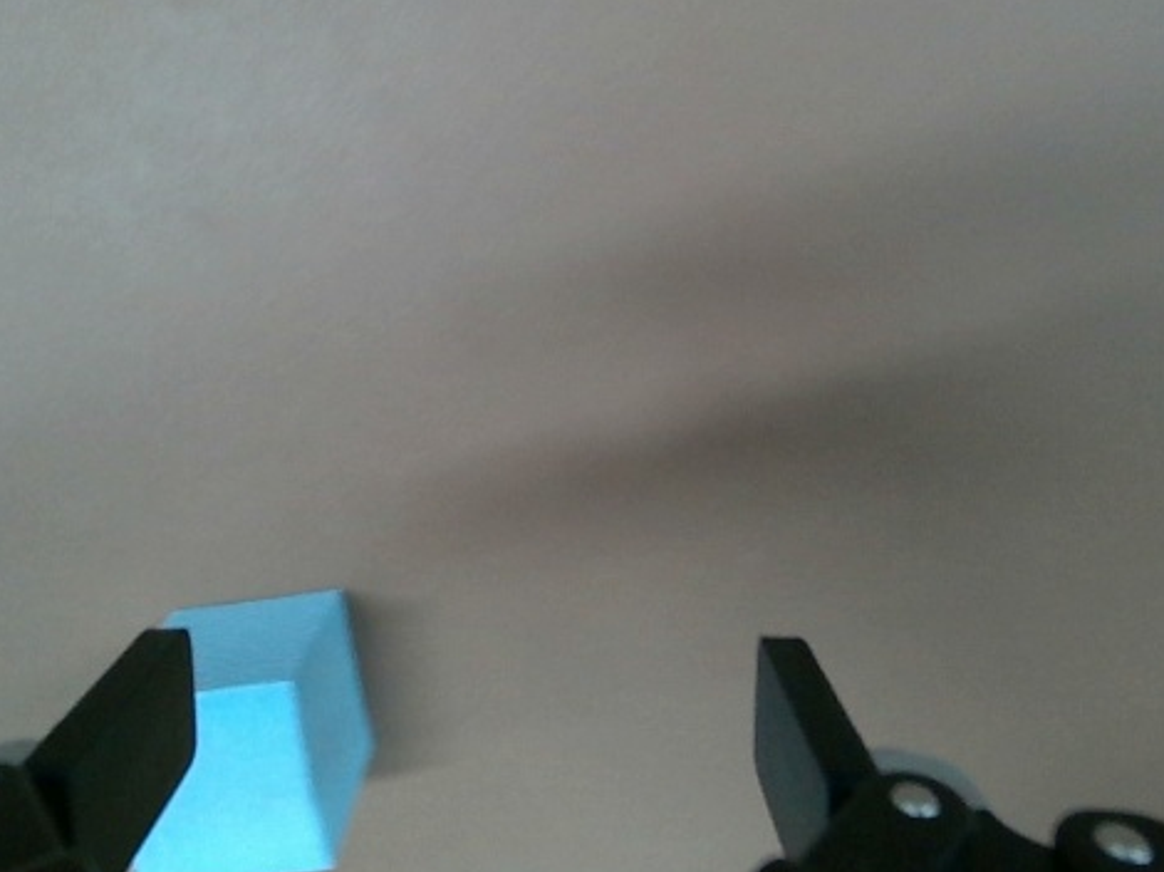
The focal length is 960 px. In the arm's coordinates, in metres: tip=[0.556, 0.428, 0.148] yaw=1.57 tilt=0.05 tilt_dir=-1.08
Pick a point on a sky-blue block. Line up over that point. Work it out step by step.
Sky-blue block: at (261, 803)
Where the gripper would land: (528, 423)
Gap right in the picture ≈ -0.072 m
Gap up in the picture ≈ -0.091 m
Picture right, in the arm's axes = (cos(yaw), sin(yaw)) = (cos(1.57), sin(1.57)) = (0.001, 1.000)
Picture up, in the arm's axes = (-sin(yaw), cos(yaw)) = (-1.000, 0.001)
Move = gap right · picture right + gap up · picture up = -0.072 · (0.001, 1.000) + (-0.091) · (-1.000, 0.001) = (0.091, -0.072) m
New position = tip + move = (0.556, 0.428) + (0.091, -0.072) = (0.647, 0.356) m
Distance to move = √(0.091² + (-0.072)²) = 0.116 m
Lined up before the move (within 0.02 m)? 0.116 ≥ 0.02, so no
